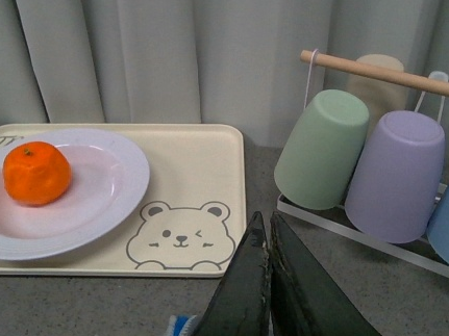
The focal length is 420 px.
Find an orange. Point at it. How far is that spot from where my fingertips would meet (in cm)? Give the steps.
Where the fingertips would meet: pixel (253, 222), depth ≈ 10.0 cm
Orange: pixel (36, 169), depth ≈ 46.2 cm
Ahead = object depth − fingertip depth = 46.2 − 10.0 = 36.2 cm
Right of the fingertips ≈ -21.4 cm
Down from the fingertips ≈ 2.1 cm
Total distance = √(ahead² + right² + down²) = √(36.2² + (-21.4)² + 2.1²) = 42.1 cm
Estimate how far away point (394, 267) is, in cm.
42.0
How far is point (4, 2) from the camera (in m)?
0.522
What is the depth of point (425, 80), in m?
0.400
